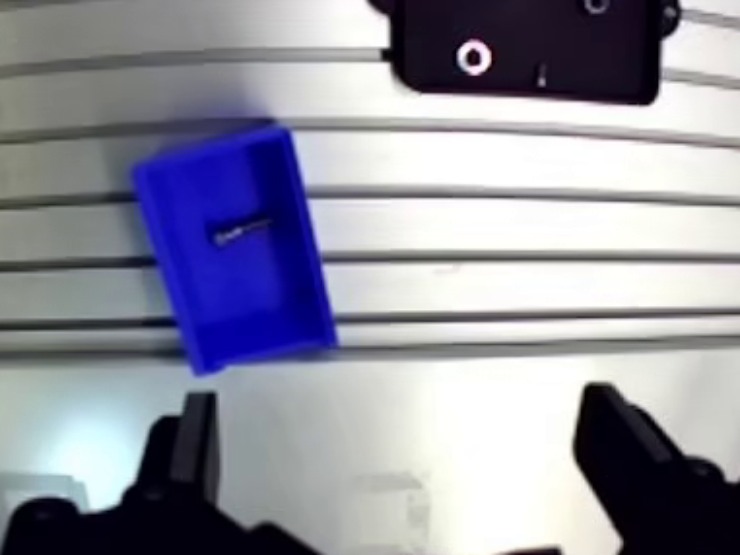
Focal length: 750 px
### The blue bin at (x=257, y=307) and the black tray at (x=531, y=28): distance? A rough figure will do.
Around 29 cm.

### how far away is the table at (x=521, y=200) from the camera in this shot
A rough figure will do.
Its depth is about 56 cm.

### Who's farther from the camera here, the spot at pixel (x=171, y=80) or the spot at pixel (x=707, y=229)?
The spot at pixel (x=707, y=229) is the more distant one.

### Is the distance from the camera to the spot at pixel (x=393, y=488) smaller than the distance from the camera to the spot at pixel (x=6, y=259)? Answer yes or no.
No

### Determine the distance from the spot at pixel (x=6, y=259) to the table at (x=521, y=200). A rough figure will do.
That's roughly 40 cm.

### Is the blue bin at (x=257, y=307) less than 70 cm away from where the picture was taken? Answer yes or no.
Yes

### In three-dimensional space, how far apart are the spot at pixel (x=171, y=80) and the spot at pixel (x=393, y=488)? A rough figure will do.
About 38 cm, straight-line.

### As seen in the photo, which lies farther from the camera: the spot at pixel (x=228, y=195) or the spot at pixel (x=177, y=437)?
Farther: the spot at pixel (x=228, y=195)

